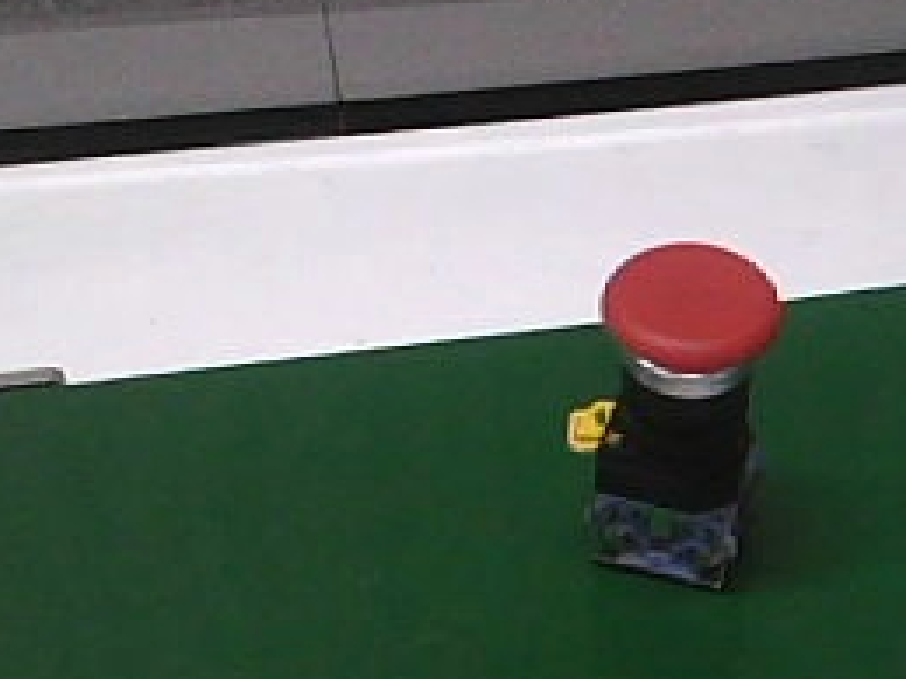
Prompt: If this photo were cropped to just its right half, would most of the red button located at <680, 306> survive the crop?
Response: yes

Prompt: Sorting the image centre and the red button located at <680, 306> by x descending, which comes first, the centre or the object?
Response: the object

